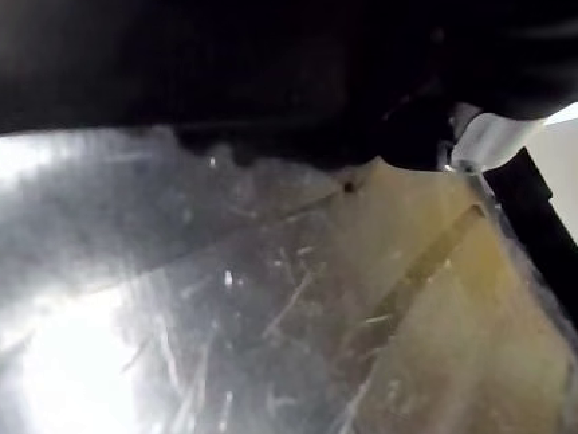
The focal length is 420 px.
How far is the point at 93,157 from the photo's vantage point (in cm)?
6.2

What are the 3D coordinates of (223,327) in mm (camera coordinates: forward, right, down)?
(69, -11, 19)

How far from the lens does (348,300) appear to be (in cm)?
9.0

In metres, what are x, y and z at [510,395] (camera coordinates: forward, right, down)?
(0.113, 0.057, 0.046)

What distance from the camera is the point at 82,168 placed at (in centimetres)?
6.1

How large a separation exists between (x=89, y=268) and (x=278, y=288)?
1.37 inches

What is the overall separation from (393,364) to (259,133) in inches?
2.24

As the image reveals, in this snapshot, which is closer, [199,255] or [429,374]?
[199,255]

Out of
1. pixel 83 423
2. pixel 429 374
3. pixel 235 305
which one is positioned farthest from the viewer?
pixel 429 374

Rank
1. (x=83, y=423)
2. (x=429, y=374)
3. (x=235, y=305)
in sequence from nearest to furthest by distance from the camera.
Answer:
1. (x=83, y=423)
2. (x=235, y=305)
3. (x=429, y=374)

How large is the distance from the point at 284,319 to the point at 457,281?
0.061 m

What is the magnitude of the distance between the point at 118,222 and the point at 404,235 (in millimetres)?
72

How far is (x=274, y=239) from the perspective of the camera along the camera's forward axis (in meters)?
0.082

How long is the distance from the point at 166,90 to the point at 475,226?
103mm

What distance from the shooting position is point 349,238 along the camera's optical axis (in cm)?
9.6

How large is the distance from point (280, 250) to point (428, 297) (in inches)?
1.82

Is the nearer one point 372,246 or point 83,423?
point 83,423

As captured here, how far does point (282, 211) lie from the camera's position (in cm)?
8.5

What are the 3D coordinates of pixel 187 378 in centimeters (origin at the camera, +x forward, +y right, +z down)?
(6.2, -1.6, 2.5)

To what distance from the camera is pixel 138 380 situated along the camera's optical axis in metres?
0.057

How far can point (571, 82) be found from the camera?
7.0cm

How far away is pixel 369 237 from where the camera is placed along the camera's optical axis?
0.100 m
